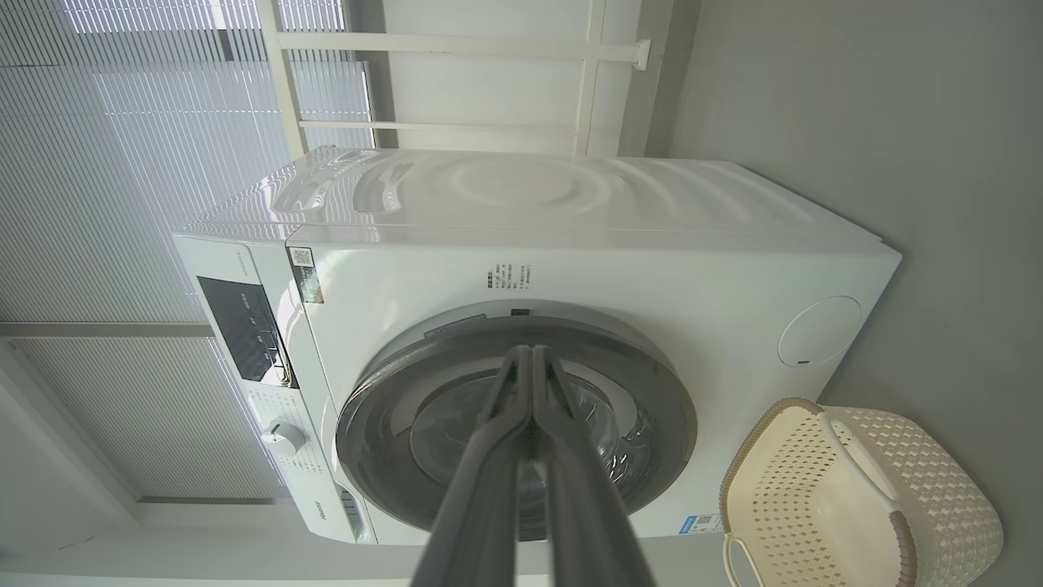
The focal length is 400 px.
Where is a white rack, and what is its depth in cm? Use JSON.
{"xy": [283, 41], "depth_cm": 89.3}
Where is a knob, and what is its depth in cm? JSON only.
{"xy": [280, 437], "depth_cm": 52.7}
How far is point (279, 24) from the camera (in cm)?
89.2
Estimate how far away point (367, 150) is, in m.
0.701
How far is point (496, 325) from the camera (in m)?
0.397
